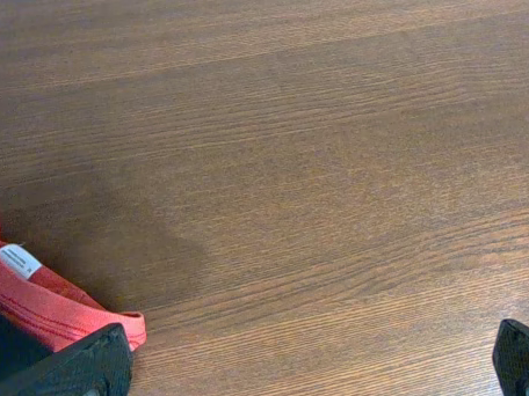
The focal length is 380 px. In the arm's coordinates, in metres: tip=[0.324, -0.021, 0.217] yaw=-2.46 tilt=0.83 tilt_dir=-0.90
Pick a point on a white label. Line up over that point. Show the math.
White label: at (19, 259)
Going straight down, the gripper lands at: (310, 351)
Error right in the picture ≈ -0.200 m
Error up in the picture ≈ 0.057 m
Picture right, in the arm's axes = (cos(yaw), sin(yaw)) = (cos(-2.46), sin(-2.46)) = (-0.777, -0.630)
Picture up, in the arm's axes = (-sin(yaw), cos(yaw)) = (0.630, -0.777)
Move = error right · picture right + error up · picture up = -0.200 · (-0.777, -0.630) + 0.057 · (0.630, -0.777) = (0.191, 0.082) m
Goal = tip + move = (0.324, -0.021) + (0.191, 0.082) = (0.515, 0.061) m
Distance to move = √(0.191² + 0.082²) = 0.208 m
Lined up to begin with (within 0.02 m)? 0.208 ≥ 0.02, so no
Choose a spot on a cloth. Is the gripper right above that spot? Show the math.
Cloth: at (42, 302)
Going straight down, the gripper lands at: (310, 351)
Error right in the picture ≈ -0.174 m
Error up in the picture ≈ 0.027 m
Picture right, in the arm's axes = (cos(yaw), sin(yaw)) = (cos(-2.46), sin(-2.46)) = (-0.777, -0.630)
Picture up, in the arm's axes = (-sin(yaw), cos(yaw)) = (0.630, -0.777)
Move = error right · picture right + error up · picture up = -0.174 · (-0.777, -0.630) + 0.027 · (0.630, -0.777) = (0.152, 0.089) m
Goal = tip + move = (0.324, -0.021) + (0.152, 0.089) = (0.476, 0.068) m
Distance to move = √(0.152² + 0.089²) = 0.176 m
Lined up (within 0.02 m)? 0.176 ≥ 0.02, so no
